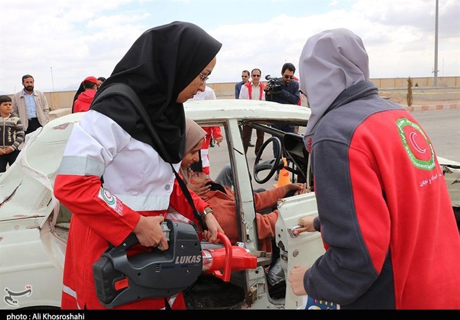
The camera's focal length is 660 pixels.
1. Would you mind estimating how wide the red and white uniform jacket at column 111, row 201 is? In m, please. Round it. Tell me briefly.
0.6 m, roughly.
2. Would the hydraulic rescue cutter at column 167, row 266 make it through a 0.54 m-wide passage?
Yes
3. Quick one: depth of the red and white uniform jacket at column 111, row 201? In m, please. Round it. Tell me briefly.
Approximately 2.5 m.
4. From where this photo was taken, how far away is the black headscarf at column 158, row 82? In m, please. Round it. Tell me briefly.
Around 2.6 m.
